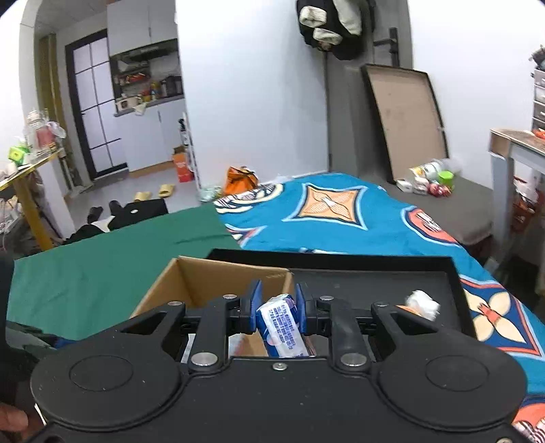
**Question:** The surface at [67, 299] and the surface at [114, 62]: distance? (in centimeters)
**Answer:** 312

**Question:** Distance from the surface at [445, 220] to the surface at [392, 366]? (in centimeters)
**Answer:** 64

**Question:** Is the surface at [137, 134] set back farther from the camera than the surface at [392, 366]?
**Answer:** Yep

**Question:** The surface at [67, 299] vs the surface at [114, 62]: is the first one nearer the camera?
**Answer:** Yep

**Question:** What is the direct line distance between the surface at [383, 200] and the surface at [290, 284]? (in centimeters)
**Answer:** 43

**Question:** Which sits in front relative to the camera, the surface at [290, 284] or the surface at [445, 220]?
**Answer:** surface at [290, 284]

